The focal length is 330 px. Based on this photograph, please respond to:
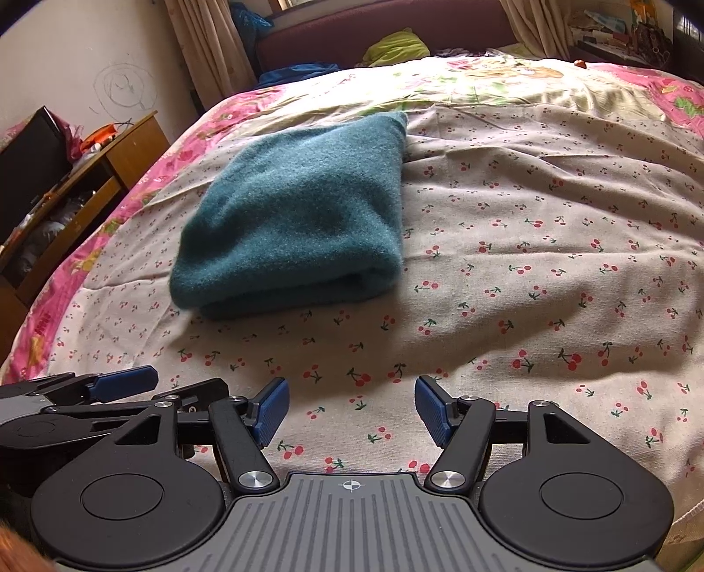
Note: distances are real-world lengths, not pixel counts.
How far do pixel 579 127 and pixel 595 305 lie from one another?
364 millimetres

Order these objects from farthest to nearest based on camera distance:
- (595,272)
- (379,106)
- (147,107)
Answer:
(147,107) → (379,106) → (595,272)

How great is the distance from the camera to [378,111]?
0.53 meters

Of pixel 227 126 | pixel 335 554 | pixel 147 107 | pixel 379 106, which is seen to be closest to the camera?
pixel 335 554

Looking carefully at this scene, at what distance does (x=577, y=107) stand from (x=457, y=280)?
1.627 feet

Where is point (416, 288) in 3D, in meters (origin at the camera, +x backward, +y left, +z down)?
(-0.259, -0.051, -0.013)

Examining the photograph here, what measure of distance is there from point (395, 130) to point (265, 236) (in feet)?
0.71

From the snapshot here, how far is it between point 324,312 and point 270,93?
1.13m

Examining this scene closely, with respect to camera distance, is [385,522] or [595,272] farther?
[595,272]

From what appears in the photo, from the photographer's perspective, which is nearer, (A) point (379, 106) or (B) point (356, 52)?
(A) point (379, 106)

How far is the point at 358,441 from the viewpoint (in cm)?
18.9

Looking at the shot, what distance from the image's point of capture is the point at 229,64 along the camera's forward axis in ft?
5.41

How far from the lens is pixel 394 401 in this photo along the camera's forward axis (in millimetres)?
208

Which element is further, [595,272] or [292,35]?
[292,35]

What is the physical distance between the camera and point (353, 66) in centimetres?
163.5

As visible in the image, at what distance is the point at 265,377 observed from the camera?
0.802 feet

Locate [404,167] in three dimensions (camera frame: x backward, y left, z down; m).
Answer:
(-0.393, -0.066, -0.176)

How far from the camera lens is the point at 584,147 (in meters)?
0.35

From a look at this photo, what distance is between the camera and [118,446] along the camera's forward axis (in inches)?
2.23

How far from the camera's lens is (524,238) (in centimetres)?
26.2

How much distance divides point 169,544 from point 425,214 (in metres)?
0.33

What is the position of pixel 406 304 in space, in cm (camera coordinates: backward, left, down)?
(-25.3, -4.2, -0.1)

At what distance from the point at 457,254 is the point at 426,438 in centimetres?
15.7
